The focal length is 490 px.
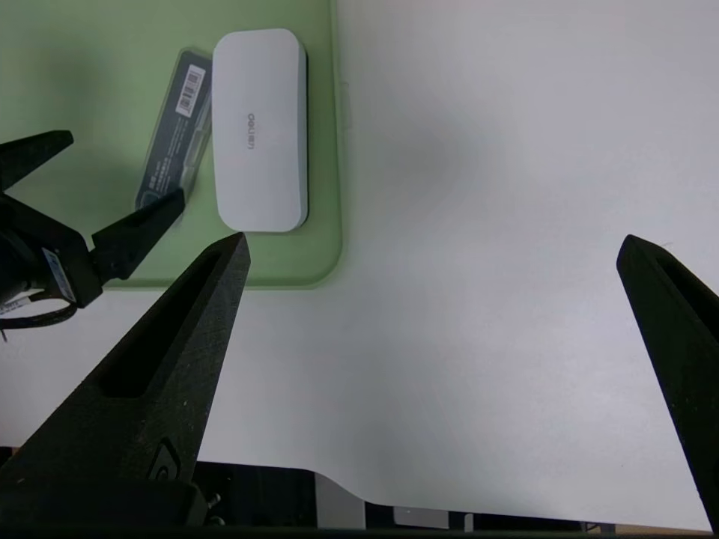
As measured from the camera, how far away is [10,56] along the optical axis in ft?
1.318

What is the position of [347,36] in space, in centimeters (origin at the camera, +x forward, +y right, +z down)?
(33.2, -0.7, -15.9)

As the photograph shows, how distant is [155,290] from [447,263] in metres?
0.228

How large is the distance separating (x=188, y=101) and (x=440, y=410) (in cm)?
28.2

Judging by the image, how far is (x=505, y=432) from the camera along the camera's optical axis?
332mm

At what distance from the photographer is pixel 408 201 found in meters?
0.333

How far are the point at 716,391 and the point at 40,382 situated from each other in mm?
493

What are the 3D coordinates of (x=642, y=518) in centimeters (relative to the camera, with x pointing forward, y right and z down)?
(31.2, 19.1, 16.8)

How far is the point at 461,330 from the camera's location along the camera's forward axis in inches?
13.08

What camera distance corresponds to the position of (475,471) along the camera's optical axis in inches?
13.39

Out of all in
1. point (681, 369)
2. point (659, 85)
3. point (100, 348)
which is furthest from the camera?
point (100, 348)

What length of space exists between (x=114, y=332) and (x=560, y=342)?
1.134 feet

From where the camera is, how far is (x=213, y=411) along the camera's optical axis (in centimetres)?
39.1

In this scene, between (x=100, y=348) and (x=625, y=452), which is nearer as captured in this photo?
(x=625, y=452)

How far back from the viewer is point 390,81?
327 mm

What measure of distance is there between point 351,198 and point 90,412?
0.922 feet

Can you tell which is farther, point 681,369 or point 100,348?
point 100,348

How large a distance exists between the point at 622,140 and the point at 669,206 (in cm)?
5.1

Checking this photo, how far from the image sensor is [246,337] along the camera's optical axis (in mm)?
376

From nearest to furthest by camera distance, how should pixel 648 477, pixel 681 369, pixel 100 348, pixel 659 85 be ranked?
pixel 681 369, pixel 659 85, pixel 648 477, pixel 100 348

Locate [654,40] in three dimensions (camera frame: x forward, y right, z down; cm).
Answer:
(28.3, 18.0, -14.0)

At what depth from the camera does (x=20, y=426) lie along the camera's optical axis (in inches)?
17.47
